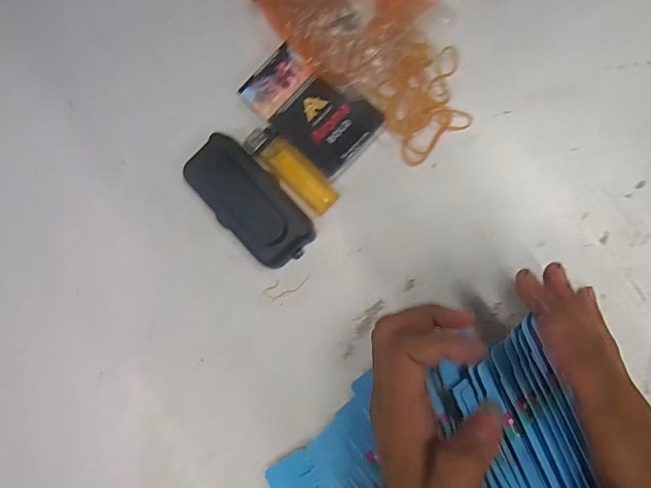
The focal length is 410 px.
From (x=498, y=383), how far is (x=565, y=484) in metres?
0.064

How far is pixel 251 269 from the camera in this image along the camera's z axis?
12.16 inches

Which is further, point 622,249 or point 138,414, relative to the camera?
point 138,414

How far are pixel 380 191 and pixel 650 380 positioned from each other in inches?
8.67

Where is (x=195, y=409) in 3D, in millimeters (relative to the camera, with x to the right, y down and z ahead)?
(-99, 126, 311)

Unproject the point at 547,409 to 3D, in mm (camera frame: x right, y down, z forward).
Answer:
(127, 95, 233)

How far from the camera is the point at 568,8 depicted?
0.301 meters

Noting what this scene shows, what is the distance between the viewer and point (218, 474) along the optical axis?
0.302m

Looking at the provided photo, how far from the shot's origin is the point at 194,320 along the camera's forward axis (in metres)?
0.317

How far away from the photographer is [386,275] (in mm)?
300

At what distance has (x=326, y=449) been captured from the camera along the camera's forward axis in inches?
11.02

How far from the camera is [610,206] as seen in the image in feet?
0.925

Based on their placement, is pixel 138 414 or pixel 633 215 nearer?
pixel 633 215

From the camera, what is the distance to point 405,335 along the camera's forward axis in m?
0.227

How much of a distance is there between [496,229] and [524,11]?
16.4cm

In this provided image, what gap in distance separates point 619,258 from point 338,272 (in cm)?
19.3

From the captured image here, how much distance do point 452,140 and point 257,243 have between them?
6.37 inches

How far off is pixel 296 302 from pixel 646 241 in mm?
247

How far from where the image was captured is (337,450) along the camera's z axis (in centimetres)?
27.8

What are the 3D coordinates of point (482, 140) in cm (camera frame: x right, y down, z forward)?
(11.4, -7.5, 29.6)
